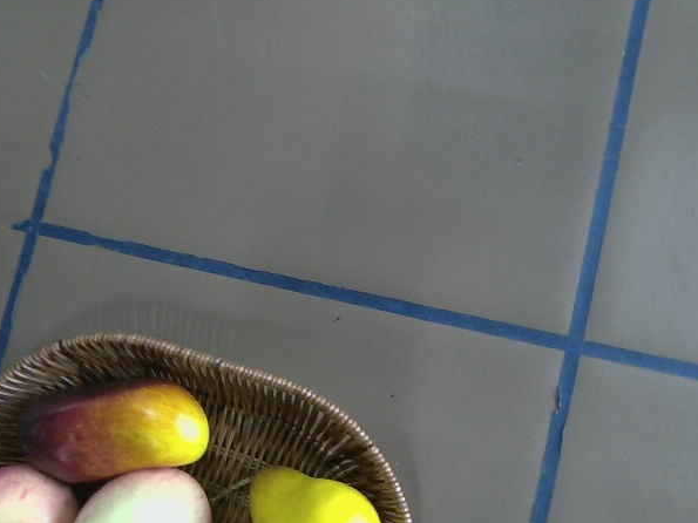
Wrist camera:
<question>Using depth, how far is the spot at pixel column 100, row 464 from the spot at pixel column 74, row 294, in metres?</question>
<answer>I get 0.135 m.</answer>
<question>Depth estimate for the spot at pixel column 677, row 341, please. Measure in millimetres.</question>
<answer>Roughly 345 mm.</answer>
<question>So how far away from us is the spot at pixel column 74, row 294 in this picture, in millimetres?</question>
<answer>Its depth is about 401 mm.</answer>
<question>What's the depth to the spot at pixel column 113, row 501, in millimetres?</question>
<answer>I'd say 305 mm.</answer>
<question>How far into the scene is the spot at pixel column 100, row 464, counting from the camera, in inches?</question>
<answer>The depth is 12.6 in.</answer>
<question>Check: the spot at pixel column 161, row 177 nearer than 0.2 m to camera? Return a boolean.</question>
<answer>false</answer>
